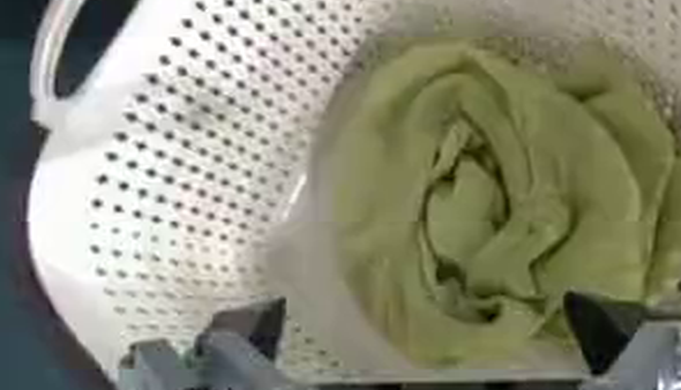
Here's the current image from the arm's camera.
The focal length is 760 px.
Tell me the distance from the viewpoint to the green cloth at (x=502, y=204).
Approx. 20.8 inches.

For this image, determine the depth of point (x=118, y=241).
Approx. 20.8 inches.

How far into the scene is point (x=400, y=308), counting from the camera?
Approx. 21.8 inches.

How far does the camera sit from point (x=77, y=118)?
Approx. 19.1 inches.

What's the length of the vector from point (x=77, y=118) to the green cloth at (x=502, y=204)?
Approx. 11.2 inches.

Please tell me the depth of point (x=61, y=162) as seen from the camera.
Approx. 19.1 inches.

